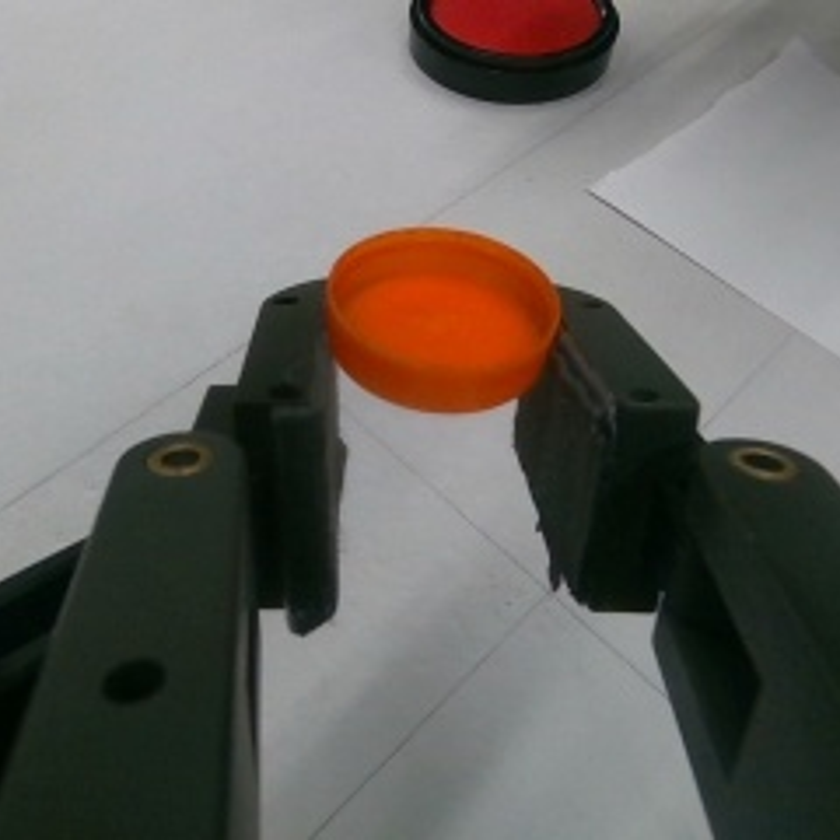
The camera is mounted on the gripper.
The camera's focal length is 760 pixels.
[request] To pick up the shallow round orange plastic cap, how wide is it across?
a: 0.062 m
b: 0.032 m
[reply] b
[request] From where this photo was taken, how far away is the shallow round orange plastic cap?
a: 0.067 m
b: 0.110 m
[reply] b
